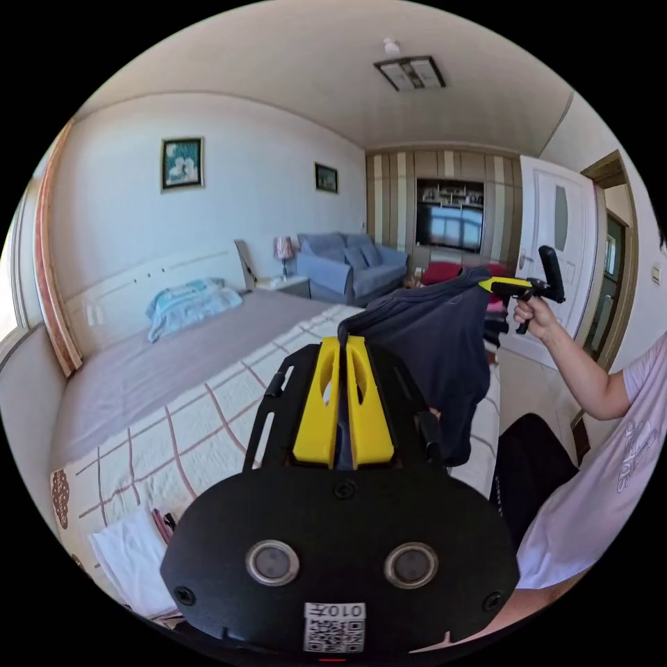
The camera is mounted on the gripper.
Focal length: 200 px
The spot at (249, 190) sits 166.6 centimeters from the camera.
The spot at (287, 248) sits 211.3 centimeters from the camera.
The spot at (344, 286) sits 201.9 centimeters from the camera.
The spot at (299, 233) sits 242.5 centimeters from the camera.
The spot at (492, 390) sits 56.8 centimeters from the camera.
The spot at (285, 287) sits 203.1 centimeters from the camera.
